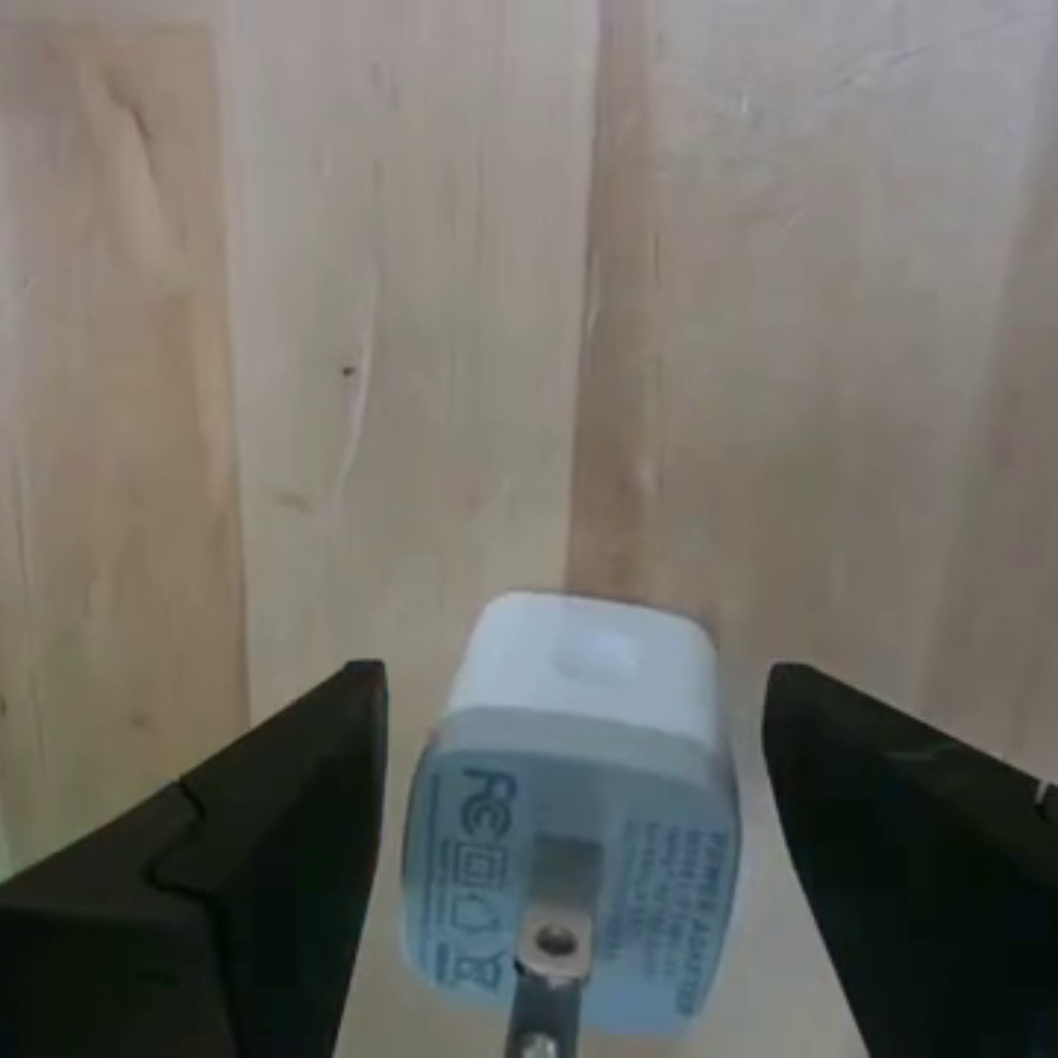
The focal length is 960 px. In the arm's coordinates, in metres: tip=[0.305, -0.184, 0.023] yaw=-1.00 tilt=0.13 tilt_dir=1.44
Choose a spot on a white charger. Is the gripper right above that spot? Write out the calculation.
White charger: at (556, 809)
Going straight down, the gripper lands at: (580, 703)
Gap right in the picture ≈ -0.002 m
Gap up in the picture ≈ -0.003 m
Picture right, in the arm's axes = (cos(yaw), sin(yaw)) = (cos(-1.00), sin(-1.00)) = (0.540, -0.841)
Picture up, in the arm's axes = (-sin(yaw), cos(yaw)) = (0.841, 0.540)
Move = gap right × picture right + gap up × picture up = -0.002 × (0.540, -0.841) + (-0.003) × (0.841, 0.540) = (-0.004, 0.000) m
Target = tip + move = (0.305, -0.184) + (-0.004, 0.000) = (0.301, -0.184) m
Length of the move = √((-0.004)² + 0.000²) = 0.004 m
Lined up (within 0.02 m)? 0.004 < 0.02, so yes
